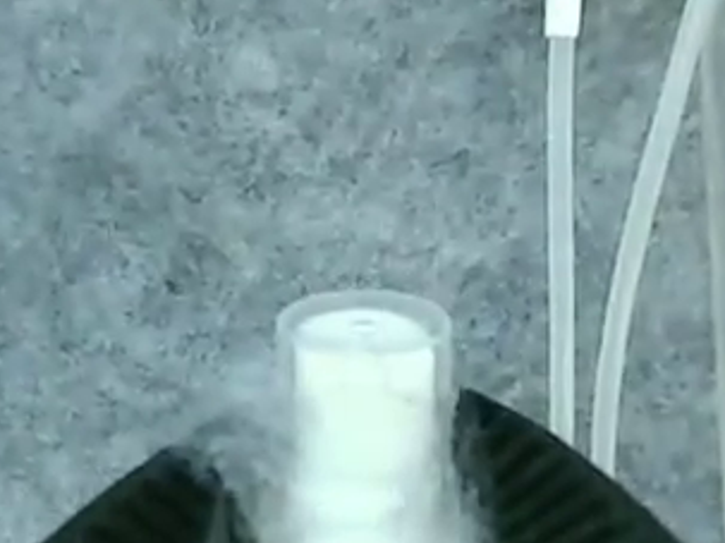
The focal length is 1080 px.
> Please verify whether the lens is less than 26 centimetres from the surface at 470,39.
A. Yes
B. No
A
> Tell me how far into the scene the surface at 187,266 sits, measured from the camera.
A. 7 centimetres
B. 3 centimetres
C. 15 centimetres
C
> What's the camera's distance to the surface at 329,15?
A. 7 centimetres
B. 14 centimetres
B
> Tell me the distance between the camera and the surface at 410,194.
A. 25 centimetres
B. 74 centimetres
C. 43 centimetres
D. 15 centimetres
D
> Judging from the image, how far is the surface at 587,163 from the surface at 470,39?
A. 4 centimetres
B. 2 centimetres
B
